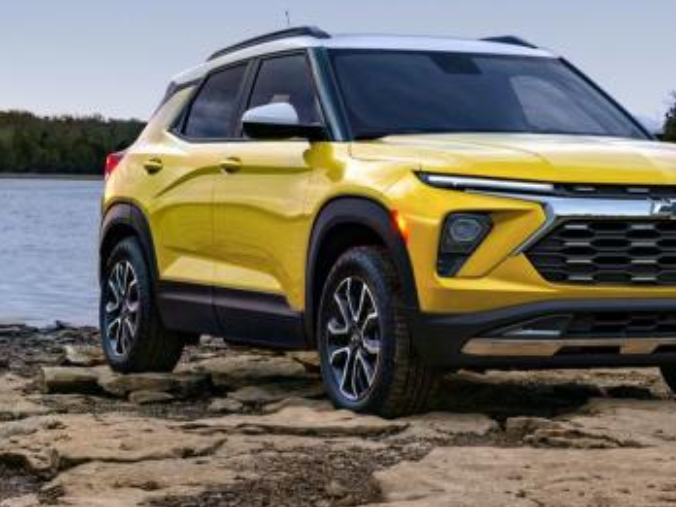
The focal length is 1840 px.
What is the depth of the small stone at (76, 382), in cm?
1065.6
